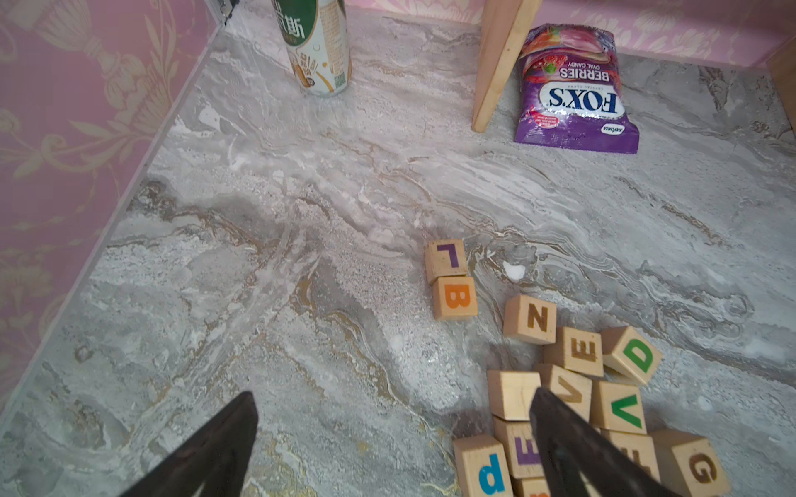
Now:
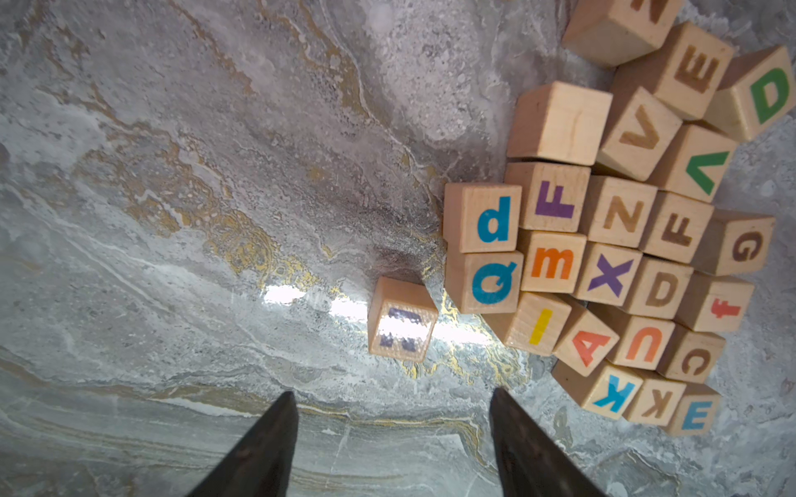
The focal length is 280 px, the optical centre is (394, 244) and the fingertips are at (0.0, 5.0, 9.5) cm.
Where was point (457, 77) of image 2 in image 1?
[445, 366]
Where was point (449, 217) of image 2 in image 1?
[459, 471]
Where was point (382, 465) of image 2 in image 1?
out of view
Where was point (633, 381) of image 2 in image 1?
out of view
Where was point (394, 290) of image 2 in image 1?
out of view
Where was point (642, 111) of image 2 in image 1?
[562, 379]
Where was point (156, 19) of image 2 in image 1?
[277, 365]
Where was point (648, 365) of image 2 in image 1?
out of view
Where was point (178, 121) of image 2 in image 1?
[279, 423]
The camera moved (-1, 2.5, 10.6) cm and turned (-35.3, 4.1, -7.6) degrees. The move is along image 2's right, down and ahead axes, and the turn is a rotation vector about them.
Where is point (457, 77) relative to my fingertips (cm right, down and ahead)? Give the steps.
In image 1: (445, 366)
Lens distortion: small, but non-square pixels can throw off triangulation
Depth by eye: about 14.1 cm
Right of the camera: about 3.2 cm
Down from the camera: about -7.9 cm
Offset = (right, down, depth) - fingertips = (3.2, -7.9, 14.1) - (0.0, 5.0, 9.5) = (3.2, -12.9, 4.6) cm
If I closed now, would that point be between the fingertips? no
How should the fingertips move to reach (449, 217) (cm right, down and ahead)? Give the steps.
In image 1: (459, 471)
Lens distortion: small, but non-square pixels can throw off triangulation
Depth by eye: about 14.5 cm
Right of the camera = (x - centre x) * depth / focal length = (449 - 394) * 14.5 / 280 = 2.8 cm
Down from the camera = (y - centre y) * depth / focal length = (217 - 244) * 14.5 / 280 = -1.4 cm
Offset = (right, down, depth) - fingertips = (2.8, -1.4, 14.5) - (0.0, 5.0, 9.5) = (2.8, -6.4, 5.0) cm
If I closed now, would that point be between the fingertips? no
